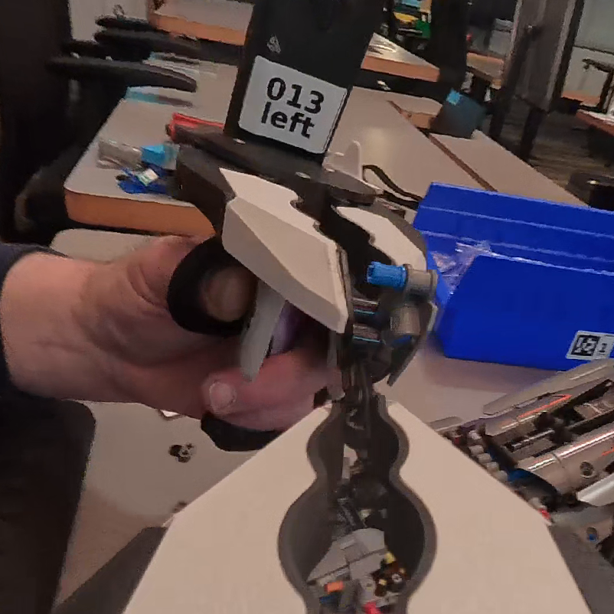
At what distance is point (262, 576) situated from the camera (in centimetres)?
7.9

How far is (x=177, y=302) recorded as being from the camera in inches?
9.13

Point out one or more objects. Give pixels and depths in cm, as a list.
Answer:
- large grey lego model (579,451): 32.3 cm
- sub-assembly (392,308): 15.6 cm

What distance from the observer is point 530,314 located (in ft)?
1.799

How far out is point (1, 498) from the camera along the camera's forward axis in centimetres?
32.1

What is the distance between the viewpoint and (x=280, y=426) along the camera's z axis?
27.3 centimetres
